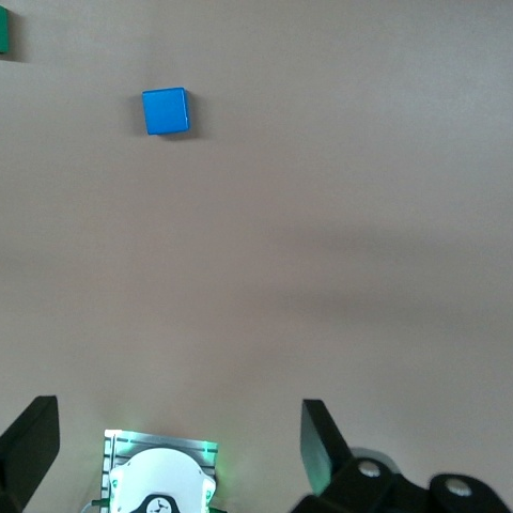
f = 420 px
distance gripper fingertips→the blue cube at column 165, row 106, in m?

From the end effector fingertips to the blue cube at column 165, row 106 it is 0.402 m.

